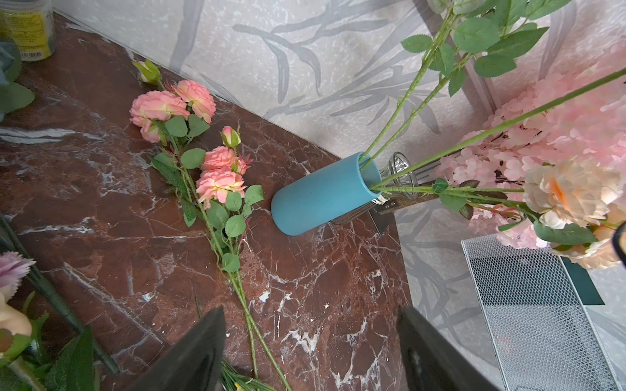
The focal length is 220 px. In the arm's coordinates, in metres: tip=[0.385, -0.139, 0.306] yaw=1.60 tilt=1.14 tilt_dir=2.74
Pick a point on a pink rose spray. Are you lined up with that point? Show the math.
Pink rose spray: at (220, 184)
Going straight down, the gripper lands at: (160, 322)
Gap right in the image ~ 0.018 m
Gap up in the image ~ 0.173 m
Image right, in the arm's axes = (cos(yaw), sin(yaw)) = (cos(1.60), sin(1.60)) = (-0.029, 1.000)
Image up, in the arm's axes = (-sin(yaw), cos(yaw)) = (-1.000, -0.029)
Move = gap right * image right + gap up * image up = 0.018 * (-0.029, 1.000) + 0.173 * (-1.000, -0.029) = (-0.174, 0.013) m
New position = tip + move = (0.385, -0.139) + (-0.174, 0.013) = (0.211, -0.126) m
Length of the move = sqrt((-0.174)**2 + 0.013**2) = 0.174 m
Lined up (within 0.02 m)? 0.174 >= 0.02, so no
